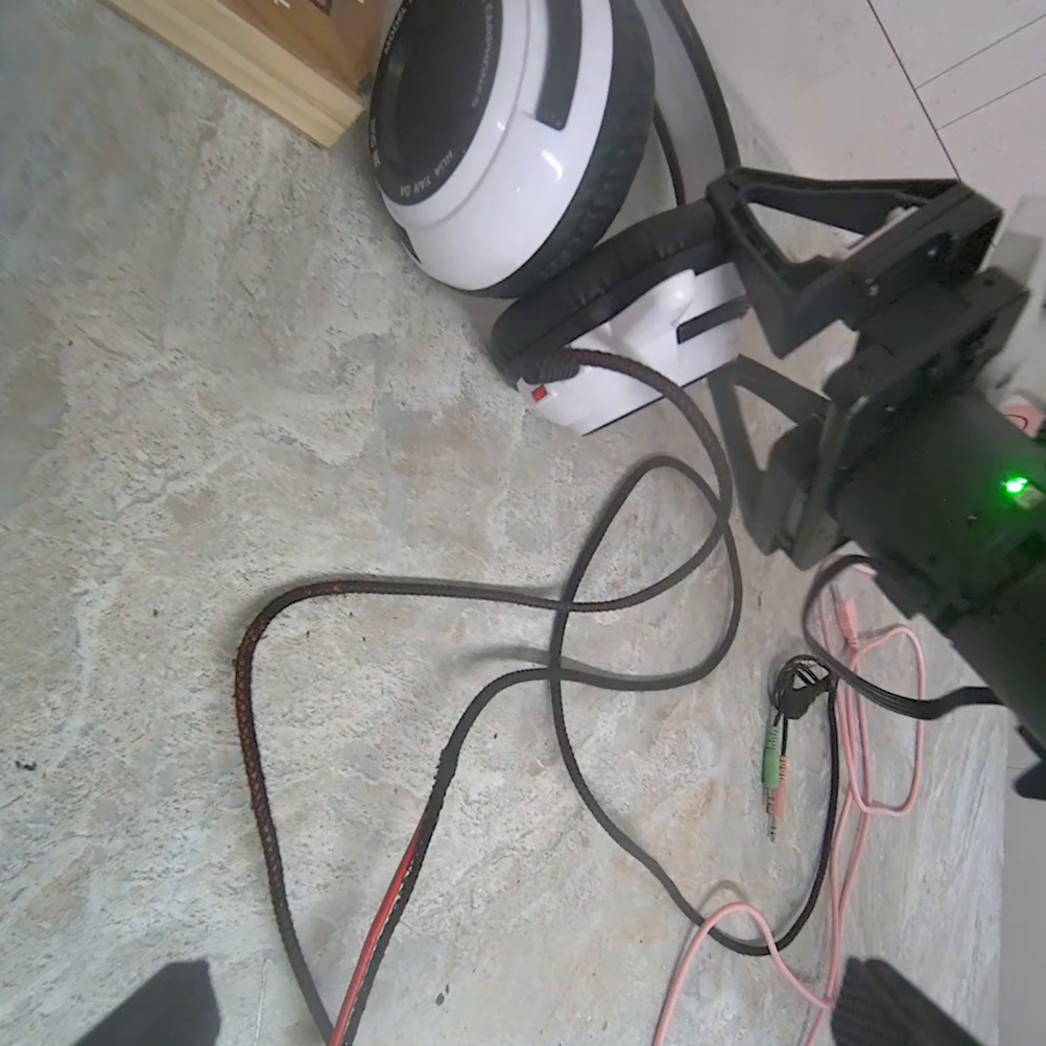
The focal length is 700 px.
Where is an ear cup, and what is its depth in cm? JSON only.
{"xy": [668, 243], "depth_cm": 23.7}
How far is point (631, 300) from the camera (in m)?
0.243
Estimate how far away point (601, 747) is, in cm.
33.0
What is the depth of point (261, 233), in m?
0.232
